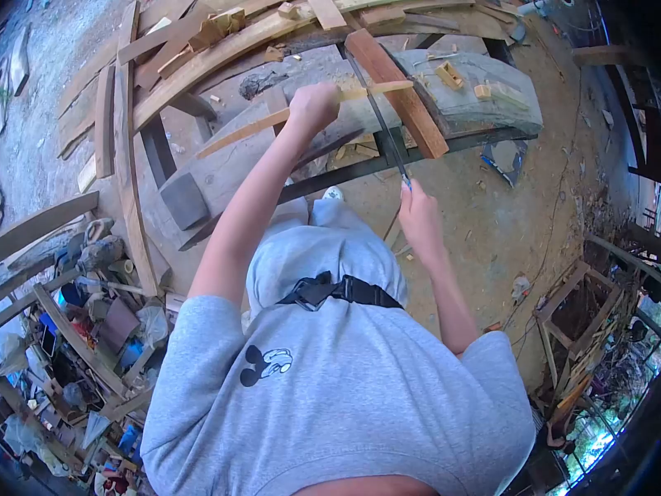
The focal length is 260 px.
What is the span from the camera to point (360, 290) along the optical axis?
0.342m

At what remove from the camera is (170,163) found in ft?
1.731

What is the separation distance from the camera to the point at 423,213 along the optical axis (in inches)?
13.07

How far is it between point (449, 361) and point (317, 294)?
0.183 metres

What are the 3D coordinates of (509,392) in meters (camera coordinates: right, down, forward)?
(0.183, 0.140, 0.176)

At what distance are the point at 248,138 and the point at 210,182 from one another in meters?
0.113

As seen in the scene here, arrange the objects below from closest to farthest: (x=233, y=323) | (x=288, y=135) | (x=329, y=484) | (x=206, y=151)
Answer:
(x=329, y=484) < (x=233, y=323) < (x=288, y=135) < (x=206, y=151)

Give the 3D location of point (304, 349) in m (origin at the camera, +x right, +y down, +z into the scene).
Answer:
(-0.023, 0.093, 0.218)

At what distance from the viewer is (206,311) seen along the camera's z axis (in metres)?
0.208

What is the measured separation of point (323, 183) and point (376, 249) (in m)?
0.206

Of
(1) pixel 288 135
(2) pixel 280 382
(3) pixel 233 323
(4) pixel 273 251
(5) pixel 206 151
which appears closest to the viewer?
(2) pixel 280 382

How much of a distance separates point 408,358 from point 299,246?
0.259 meters

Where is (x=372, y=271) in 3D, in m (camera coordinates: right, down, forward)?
(0.064, 0.035, 0.385)

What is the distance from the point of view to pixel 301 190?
0.556m

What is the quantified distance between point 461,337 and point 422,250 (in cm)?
15.5

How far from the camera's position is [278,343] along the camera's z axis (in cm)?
23.4

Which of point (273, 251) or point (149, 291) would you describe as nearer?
point (273, 251)

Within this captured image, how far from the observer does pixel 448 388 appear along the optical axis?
0.608 feet

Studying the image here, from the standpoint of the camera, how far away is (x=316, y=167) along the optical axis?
115.6cm

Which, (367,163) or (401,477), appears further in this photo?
(367,163)

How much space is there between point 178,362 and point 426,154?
0.507 metres

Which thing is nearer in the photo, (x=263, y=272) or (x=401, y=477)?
(x=401, y=477)

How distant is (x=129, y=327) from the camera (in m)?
1.030
